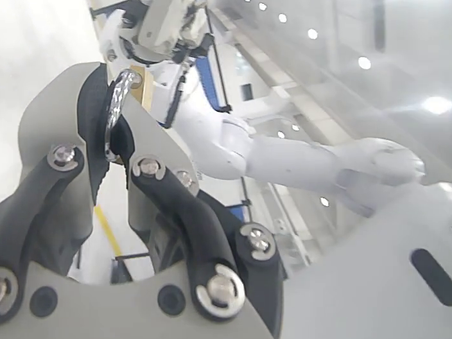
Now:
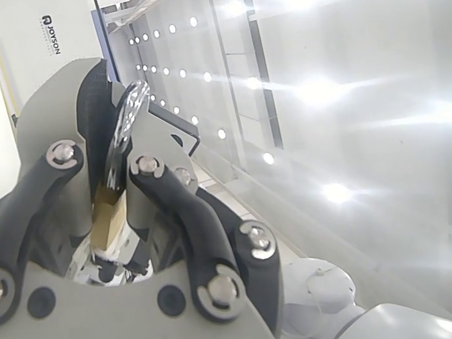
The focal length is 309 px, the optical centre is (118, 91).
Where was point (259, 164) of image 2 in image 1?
[352, 69]
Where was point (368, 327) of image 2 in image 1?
[426, 199]
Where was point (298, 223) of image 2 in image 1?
[385, 131]
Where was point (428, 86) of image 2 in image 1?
out of view
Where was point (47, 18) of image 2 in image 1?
out of view
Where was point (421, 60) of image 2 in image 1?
out of view
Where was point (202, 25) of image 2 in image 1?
out of view
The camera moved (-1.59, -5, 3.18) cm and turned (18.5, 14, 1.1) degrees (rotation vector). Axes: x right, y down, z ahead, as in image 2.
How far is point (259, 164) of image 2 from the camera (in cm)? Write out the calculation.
Match in image 1: (352, 69)
Lens distortion: too large to triangulate
Estimated depth ≈ 557.7 cm
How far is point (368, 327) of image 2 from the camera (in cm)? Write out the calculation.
Match in image 1: (426, 199)
Lens distortion: too large to triangulate
Estimated depth ≈ 38.7 cm
